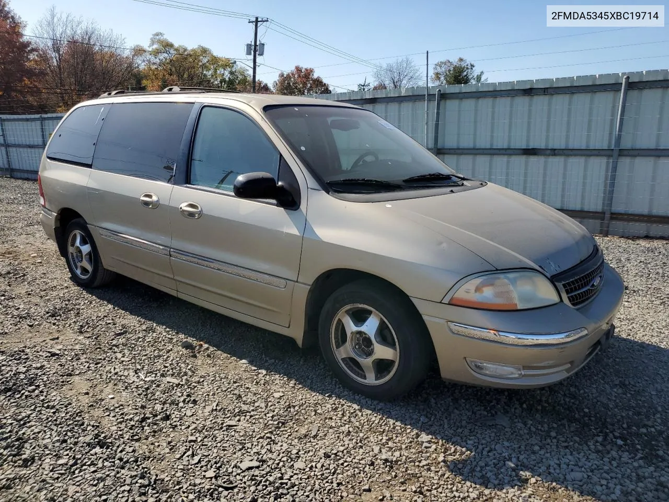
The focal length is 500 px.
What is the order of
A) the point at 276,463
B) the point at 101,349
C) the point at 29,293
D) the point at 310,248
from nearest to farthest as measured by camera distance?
1. the point at 276,463
2. the point at 310,248
3. the point at 101,349
4. the point at 29,293

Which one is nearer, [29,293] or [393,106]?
[29,293]

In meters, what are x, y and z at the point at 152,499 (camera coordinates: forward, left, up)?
(2.25, 0.83, -1.13)

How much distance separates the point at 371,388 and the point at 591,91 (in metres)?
7.36

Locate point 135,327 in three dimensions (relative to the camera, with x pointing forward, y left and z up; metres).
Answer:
(4.19, 1.68, -0.64)

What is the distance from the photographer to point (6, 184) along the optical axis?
15602 millimetres

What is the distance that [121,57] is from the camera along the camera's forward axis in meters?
41.8

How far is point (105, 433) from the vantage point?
270 cm

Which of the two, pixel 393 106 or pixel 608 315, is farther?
pixel 393 106

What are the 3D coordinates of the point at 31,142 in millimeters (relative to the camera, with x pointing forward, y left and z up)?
(17266, 10569, 3778)

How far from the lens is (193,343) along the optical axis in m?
3.87

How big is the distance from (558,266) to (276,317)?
178cm

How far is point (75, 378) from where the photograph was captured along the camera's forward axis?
330 cm

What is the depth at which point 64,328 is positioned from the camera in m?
4.14

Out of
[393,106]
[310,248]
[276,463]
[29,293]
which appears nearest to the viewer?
[276,463]

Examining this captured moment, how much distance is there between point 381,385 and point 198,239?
170 centimetres

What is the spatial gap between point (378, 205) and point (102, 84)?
4458 centimetres

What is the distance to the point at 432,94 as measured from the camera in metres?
9.66

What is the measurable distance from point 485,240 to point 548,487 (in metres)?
1.25

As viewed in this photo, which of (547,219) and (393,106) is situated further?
(393,106)

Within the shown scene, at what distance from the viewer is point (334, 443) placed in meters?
2.66

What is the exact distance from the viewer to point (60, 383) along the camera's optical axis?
324 centimetres

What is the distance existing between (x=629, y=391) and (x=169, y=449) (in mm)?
2830
